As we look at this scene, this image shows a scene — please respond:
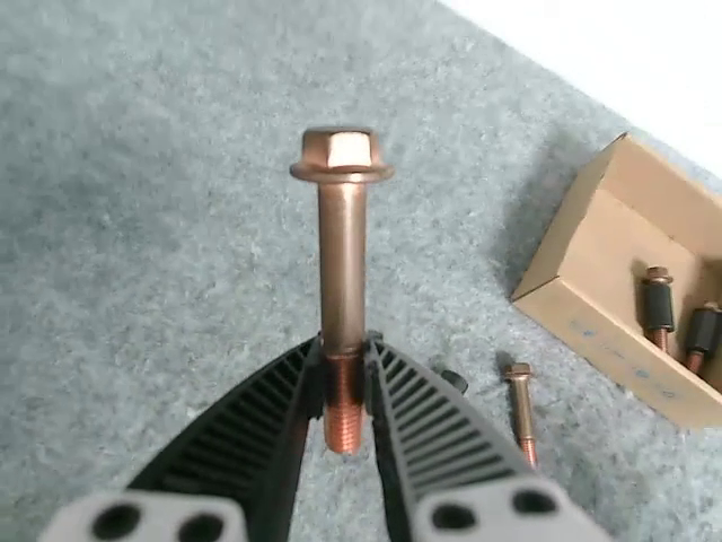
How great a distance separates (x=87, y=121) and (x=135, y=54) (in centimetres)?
6.4

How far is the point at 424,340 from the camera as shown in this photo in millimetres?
327

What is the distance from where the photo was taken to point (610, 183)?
0.406 m

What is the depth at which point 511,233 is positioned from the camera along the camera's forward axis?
37.6 cm

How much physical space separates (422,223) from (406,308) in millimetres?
66

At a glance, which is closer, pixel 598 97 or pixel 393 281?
pixel 393 281

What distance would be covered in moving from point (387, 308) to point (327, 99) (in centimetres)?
16.6

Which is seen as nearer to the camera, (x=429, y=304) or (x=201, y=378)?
(x=201, y=378)

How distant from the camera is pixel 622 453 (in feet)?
1.085

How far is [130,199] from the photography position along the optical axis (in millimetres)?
315

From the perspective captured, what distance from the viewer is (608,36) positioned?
41.6 centimetres

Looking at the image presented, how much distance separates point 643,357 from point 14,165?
0.398 meters

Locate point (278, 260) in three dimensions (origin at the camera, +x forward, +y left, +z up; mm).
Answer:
(323, 53, 6)

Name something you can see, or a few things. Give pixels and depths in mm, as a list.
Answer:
- copper bolt [341, 260]: 108 mm

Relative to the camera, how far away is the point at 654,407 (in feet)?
1.137

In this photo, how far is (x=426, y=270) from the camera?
34.7 centimetres

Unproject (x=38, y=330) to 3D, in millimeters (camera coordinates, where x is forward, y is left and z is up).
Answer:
(275, 174, -32)

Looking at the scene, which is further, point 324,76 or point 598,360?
point 324,76
